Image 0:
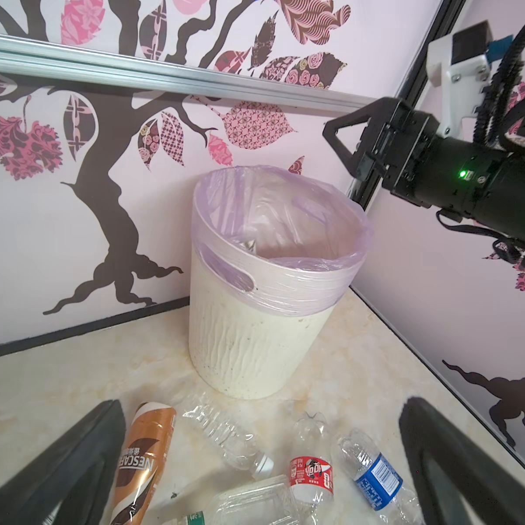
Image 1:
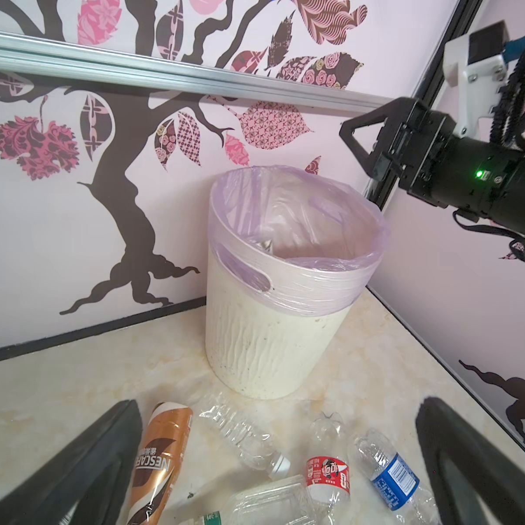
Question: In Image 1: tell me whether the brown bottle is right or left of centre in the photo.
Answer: left

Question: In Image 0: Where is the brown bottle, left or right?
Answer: left

